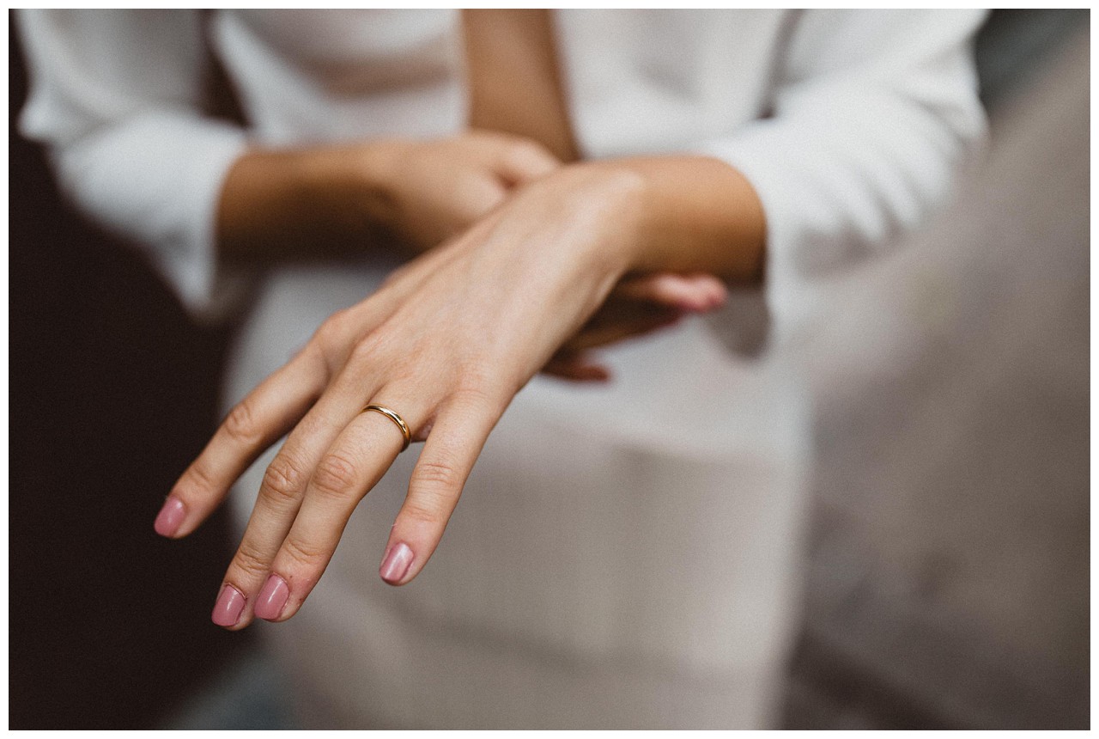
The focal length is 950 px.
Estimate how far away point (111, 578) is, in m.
0.598
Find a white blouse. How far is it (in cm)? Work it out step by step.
Location: (625, 89)
Edges: (26, 109), (981, 116)
Size in the image = sqrt((981 - 26)^2 + (116 - 109)^2) = 955 px
Real size ≈ 45.0 cm
Distance = focal length * real size / size in the image = 950 * 45.0 / 955 = 44.8 cm
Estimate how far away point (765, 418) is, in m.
0.542
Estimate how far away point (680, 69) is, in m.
0.438
